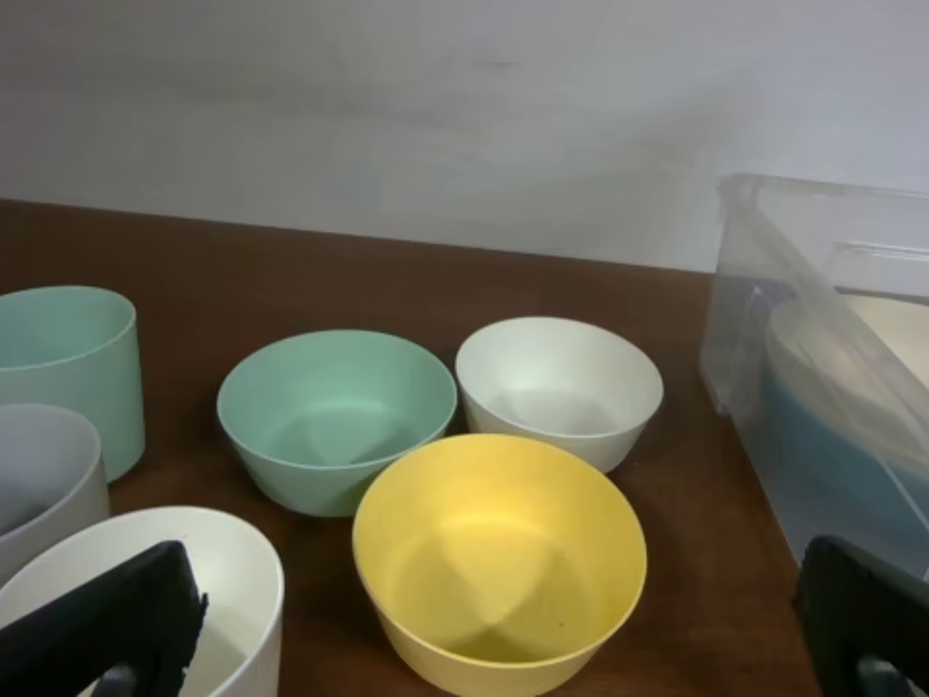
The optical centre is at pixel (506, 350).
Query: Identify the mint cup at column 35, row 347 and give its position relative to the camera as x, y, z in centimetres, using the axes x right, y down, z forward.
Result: [-23.6, -0.1, 31.2]
